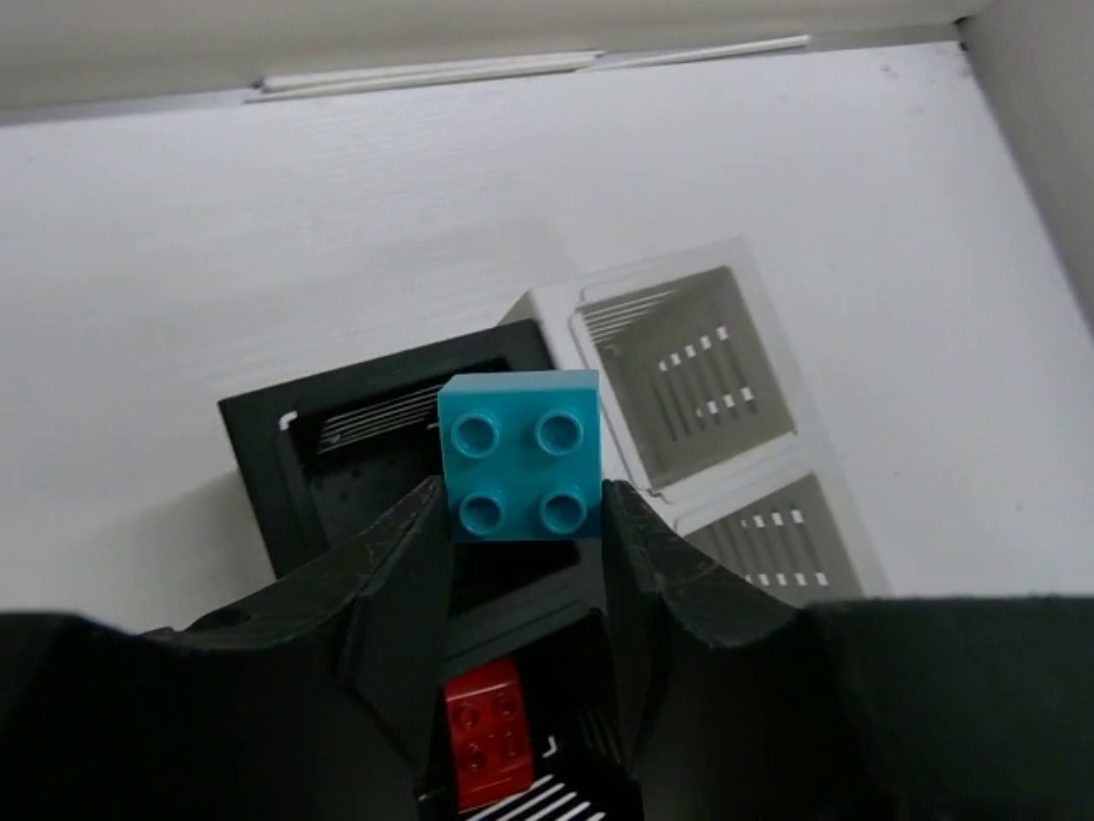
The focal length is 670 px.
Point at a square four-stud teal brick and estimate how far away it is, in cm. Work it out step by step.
Location: (520, 457)
Edges: (442, 458), (601, 454)
Span in the image = √((601 − 442)² + (458 − 454)²) = 159 px
Actual span ≈ 3.2 cm
Depth = focal length × actual span ÷ span in the image = 670 × 3.2 ÷ 159 = 13.5 cm
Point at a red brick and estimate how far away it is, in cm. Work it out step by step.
Location: (484, 732)
Edges: (451, 739), (529, 729)
Span in the image = √((529 − 451)² + (739 − 729)²) = 79 px
Actual span ≈ 3.2 cm
Depth = focal length × actual span ÷ span in the image = 670 × 3.2 ÷ 79 = 27.1 cm
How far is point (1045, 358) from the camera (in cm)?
55.4
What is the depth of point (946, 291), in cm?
52.5
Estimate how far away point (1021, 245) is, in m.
0.58
